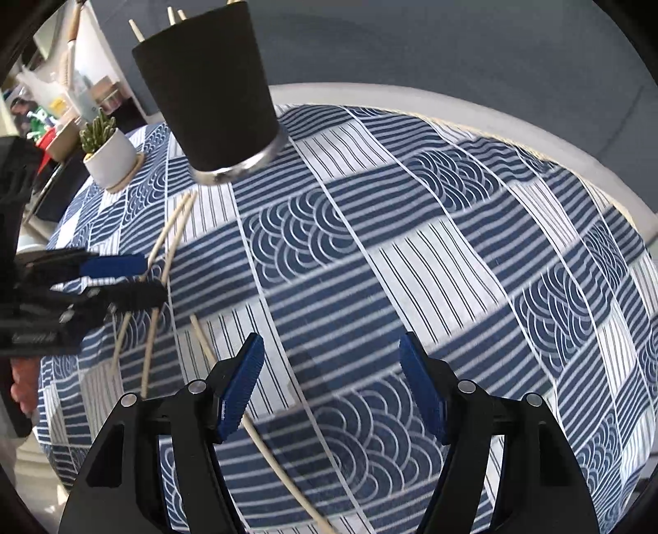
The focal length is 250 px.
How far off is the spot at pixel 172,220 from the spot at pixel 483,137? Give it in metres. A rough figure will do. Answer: 0.33 m
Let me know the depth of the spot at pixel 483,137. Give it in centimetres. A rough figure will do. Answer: 21 cm
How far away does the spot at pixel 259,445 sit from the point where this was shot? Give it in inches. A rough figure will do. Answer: 5 in
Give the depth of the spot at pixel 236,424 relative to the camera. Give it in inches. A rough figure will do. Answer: 3 in
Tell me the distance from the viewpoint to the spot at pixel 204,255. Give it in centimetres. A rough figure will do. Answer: 18 cm
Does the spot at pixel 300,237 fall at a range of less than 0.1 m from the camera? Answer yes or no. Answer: no
